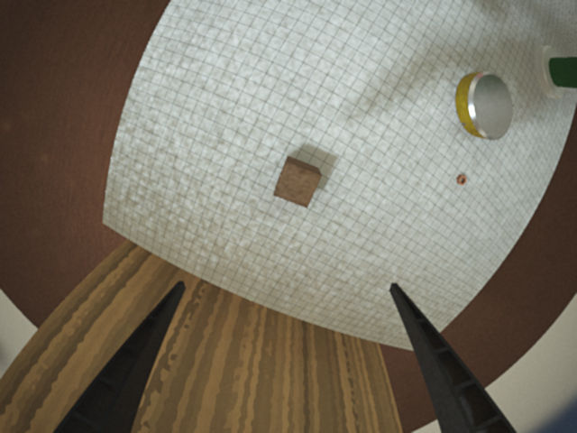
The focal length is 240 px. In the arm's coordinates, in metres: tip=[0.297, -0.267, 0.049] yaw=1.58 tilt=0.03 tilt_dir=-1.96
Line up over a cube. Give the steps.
Cube: at (297, 181)
Going straight down, the gripper lands at: (291, 197)
Error right in the image ≈ 0.005 m
Error up in the image ≈ 0.016 m
Image right, in the arm's axes = (cos(yaw), sin(yaw)) = (cos(1.58), sin(1.58)) = (-0.009, 1.000)
Image up, in the arm's axes = (-sin(yaw), cos(yaw)) = (-1.000, -0.009)
Move = error right × image right + error up × image up = 0.005 × (-0.009, 1.000) + 0.016 × (-1.000, -0.009) = (-0.016, 0.005) m
Target = tip + move = (0.297, -0.267) + (-0.016, 0.005) = (0.281, -0.262) m
Length of the move = √((-0.016)² + 0.005²) = 0.017 m
Lined up before the move (within 0.02 m)? 0.017 < 0.02, so yes
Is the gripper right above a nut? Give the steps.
Nut: at (459, 179)
Going straight down, the gripper lands at: (291, 197)
Error right in the image ≈ 0.215 m
Error up in the image ≈ 0.021 m
Image right, in the arm's axes = (cos(yaw), sin(yaw)) = (cos(1.58), sin(1.58)) = (-0.009, 1.000)
Image up, in the arm's axes = (-sin(yaw), cos(yaw)) = (-1.000, -0.009)
Move = error right × image right + error up × image up = 0.215 × (-0.009, 1.000) + 0.021 × (-1.000, -0.009) = (-0.023, 0.215) m
Target = tip + move = (0.297, -0.267) + (-0.023, 0.215) = (0.274, -0.052) m
Length of the move = √((-0.023)² + 0.215²) = 0.216 m
Lined up (within 0.02 m)? 0.216 ≥ 0.02, so no
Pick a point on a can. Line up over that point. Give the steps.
Can: at (484, 105)
Going straight down, the gripper lands at: (291, 197)
Error right in the image ≈ 0.218 m
Error up in the image ≈ 0.120 m
Image right, in the arm's axes = (cos(yaw), sin(yaw)) = (cos(1.58), sin(1.58)) = (-0.009, 1.000)
Image up, in the arm's axes = (-sin(yaw), cos(yaw)) = (-1.000, -0.009)
Move = error right × image right + error up × image up = 0.218 × (-0.009, 1.000) + 0.120 × (-1.000, -0.009) = (-0.122, 0.217) m
Target = tip + move = (0.297, -0.267) + (-0.122, 0.217) = (0.175, -0.050) m
Length of the move = √((-0.122)² + 0.217²) = 0.249 m
Lined up before the move (within 0.02 m)? 0.249 ≥ 0.02, so no
